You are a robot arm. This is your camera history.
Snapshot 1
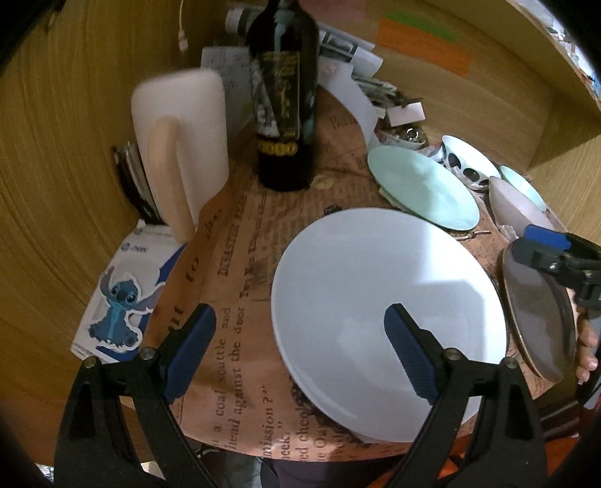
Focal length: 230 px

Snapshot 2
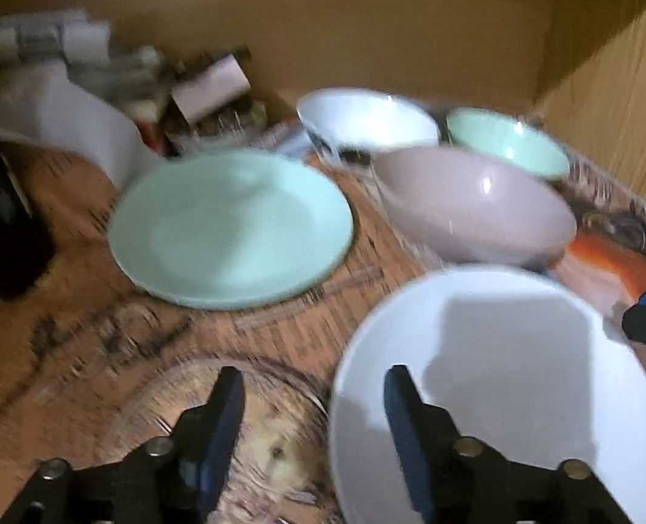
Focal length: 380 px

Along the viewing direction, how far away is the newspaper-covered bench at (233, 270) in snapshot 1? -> 191 mm
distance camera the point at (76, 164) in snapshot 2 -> 237 mm
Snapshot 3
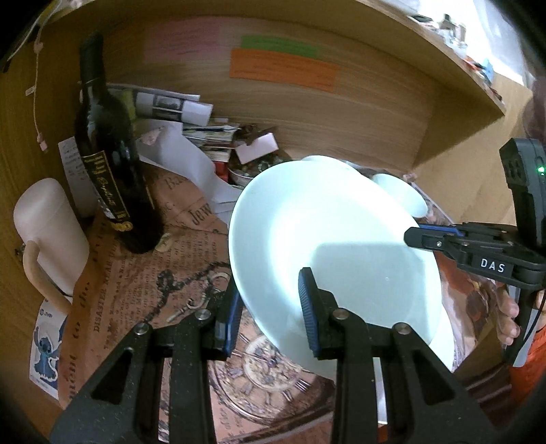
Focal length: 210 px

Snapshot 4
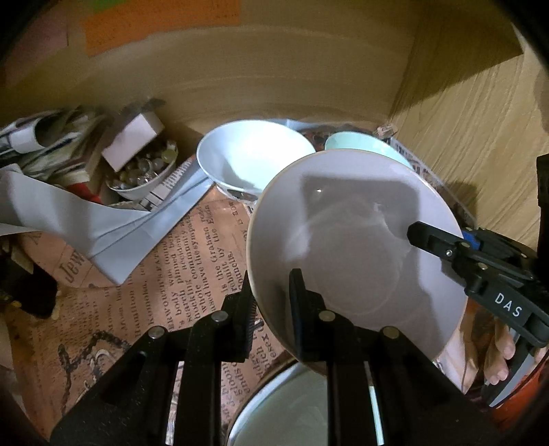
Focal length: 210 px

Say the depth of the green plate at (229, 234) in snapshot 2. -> 274 mm
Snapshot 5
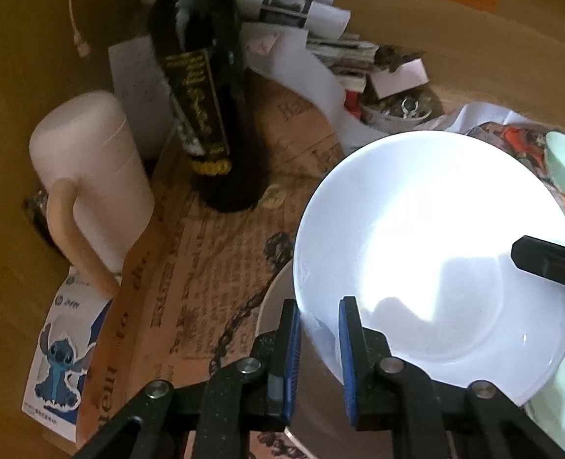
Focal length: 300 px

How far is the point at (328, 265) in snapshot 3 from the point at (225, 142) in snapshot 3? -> 241 mm
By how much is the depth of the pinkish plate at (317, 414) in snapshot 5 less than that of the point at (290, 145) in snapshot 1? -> 77 mm
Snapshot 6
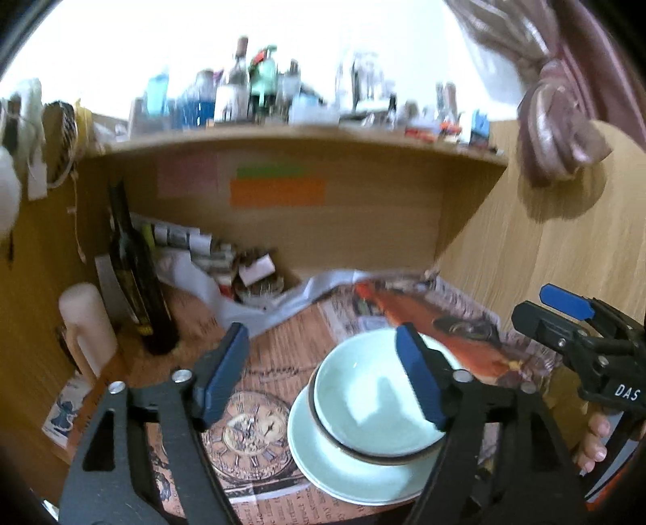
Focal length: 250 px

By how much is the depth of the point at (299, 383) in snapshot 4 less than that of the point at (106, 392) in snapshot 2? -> 58 mm
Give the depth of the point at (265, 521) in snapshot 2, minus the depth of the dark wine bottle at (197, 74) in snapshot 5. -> -60 mm
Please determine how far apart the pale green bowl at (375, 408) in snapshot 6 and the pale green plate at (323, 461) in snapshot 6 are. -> 75 mm
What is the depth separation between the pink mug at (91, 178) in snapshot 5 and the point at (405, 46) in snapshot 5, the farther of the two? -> 175 mm
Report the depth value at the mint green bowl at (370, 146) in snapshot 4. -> 293 mm
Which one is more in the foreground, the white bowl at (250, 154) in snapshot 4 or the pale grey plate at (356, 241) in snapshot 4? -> The pale grey plate
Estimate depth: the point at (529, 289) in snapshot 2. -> 198 mm
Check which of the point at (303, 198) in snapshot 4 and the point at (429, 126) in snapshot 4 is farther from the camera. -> The point at (429, 126) in snapshot 4
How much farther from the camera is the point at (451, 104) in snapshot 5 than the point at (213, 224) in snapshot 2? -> 111 mm
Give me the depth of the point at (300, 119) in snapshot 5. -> 279 mm
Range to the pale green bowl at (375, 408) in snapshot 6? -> 213 mm
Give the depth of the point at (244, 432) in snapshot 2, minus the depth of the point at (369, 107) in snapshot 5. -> -176 mm
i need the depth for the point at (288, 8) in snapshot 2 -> 338 mm
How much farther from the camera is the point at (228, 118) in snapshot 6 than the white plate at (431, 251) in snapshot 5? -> 140 mm
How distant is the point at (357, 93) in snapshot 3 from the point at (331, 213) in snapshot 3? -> 354 mm
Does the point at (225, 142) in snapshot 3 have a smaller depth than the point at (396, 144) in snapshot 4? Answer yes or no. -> Yes
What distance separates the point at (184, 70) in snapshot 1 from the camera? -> 170 mm
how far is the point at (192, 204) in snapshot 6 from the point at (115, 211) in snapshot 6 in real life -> 229 mm
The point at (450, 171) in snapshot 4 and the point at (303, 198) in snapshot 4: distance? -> 304 mm
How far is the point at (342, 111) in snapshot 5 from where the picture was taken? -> 308 mm
